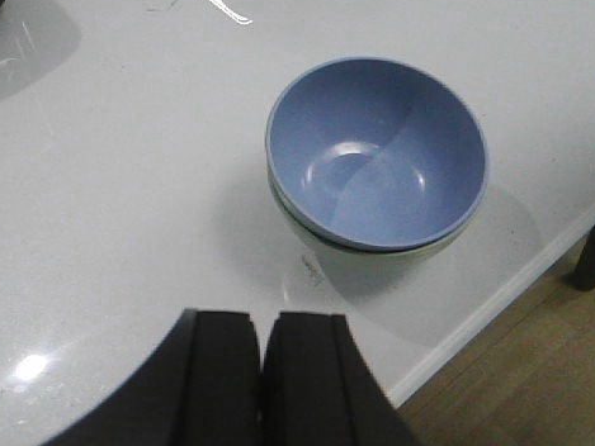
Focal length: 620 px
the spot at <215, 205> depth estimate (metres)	0.441
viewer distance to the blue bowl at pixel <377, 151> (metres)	0.437
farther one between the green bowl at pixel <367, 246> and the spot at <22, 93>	spot at <22, 93>
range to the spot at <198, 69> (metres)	0.524
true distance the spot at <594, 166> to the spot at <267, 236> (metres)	0.232
